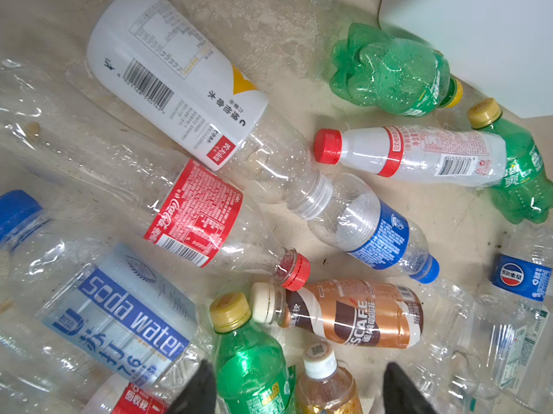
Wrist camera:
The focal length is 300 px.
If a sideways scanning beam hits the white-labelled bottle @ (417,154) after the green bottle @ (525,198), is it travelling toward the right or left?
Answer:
left
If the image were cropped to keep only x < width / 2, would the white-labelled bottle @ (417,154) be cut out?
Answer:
yes
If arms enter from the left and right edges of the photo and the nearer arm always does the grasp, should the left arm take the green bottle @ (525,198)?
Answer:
no
